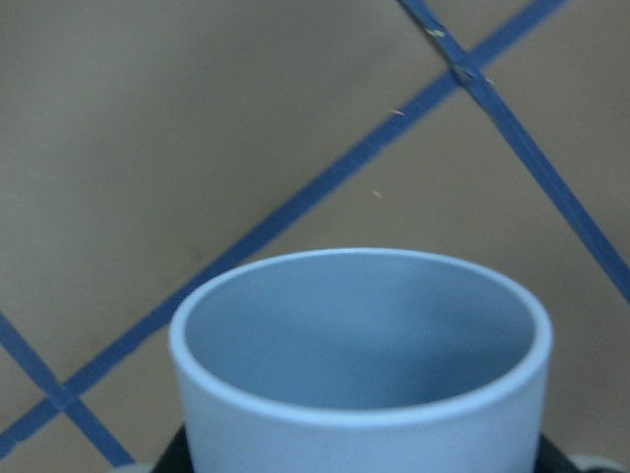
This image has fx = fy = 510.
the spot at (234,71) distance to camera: 0.230 m
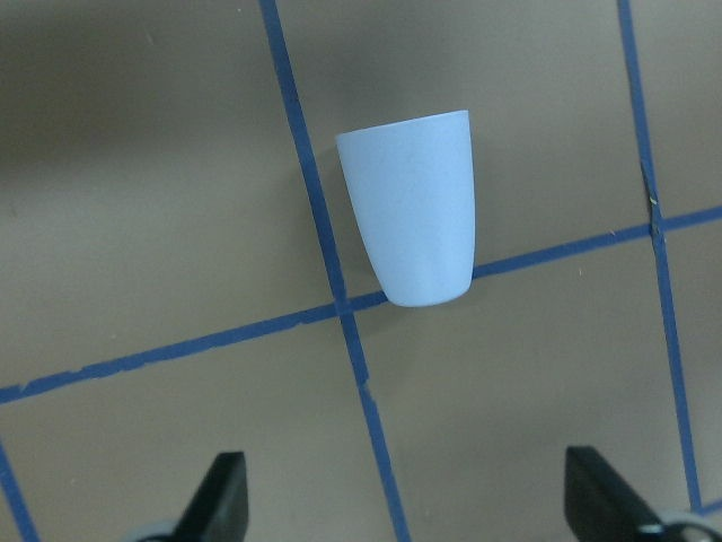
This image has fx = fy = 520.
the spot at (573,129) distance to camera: 0.366 m
